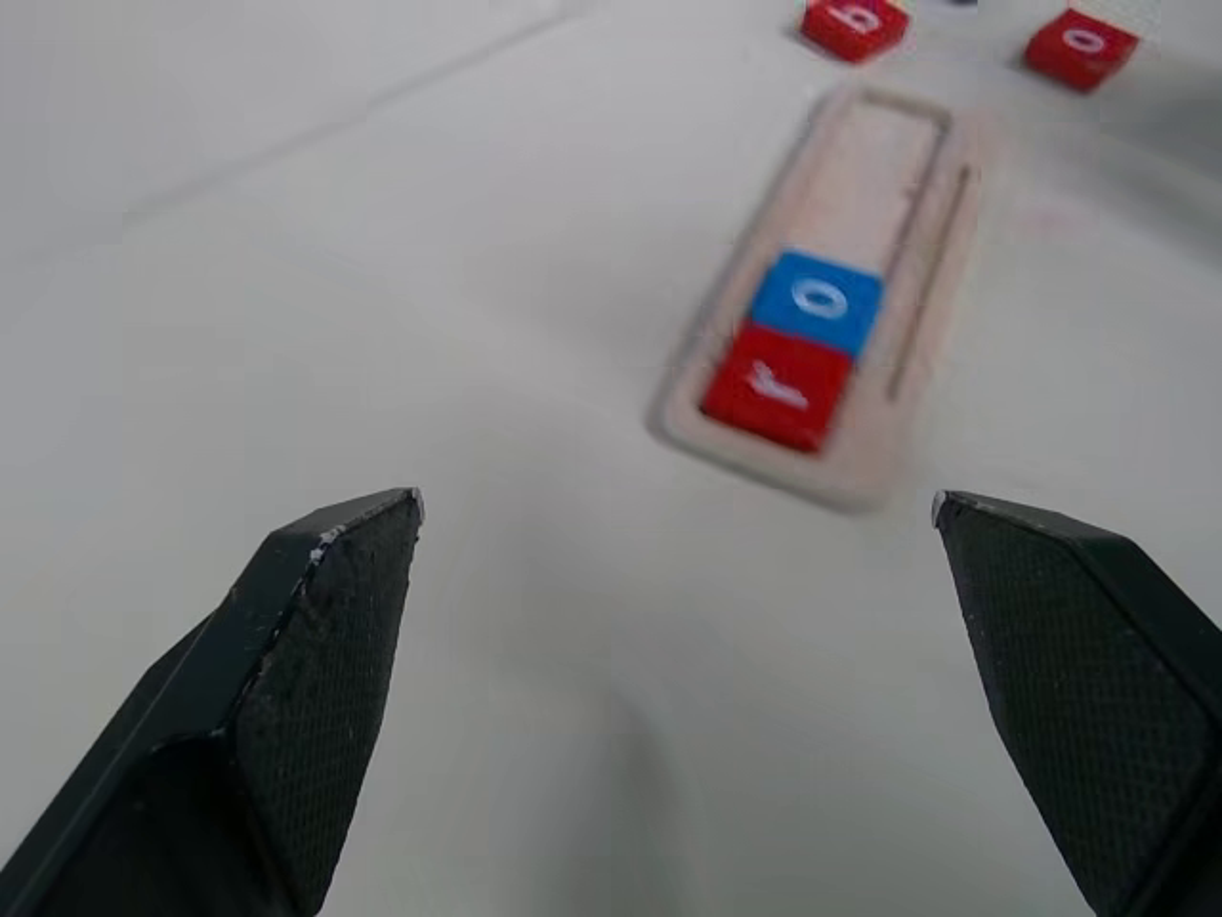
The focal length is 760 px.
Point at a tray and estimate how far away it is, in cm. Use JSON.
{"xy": [900, 228], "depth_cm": 22.3}
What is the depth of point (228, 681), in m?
0.06
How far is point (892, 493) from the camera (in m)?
0.18
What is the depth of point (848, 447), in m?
0.18
